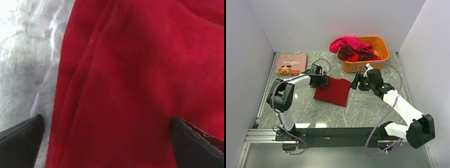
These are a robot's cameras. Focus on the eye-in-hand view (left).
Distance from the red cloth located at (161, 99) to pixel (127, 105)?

0.9 inches

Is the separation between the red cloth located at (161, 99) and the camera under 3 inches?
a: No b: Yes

a

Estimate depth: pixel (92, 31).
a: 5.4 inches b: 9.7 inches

a

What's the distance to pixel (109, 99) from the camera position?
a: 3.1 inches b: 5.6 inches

b

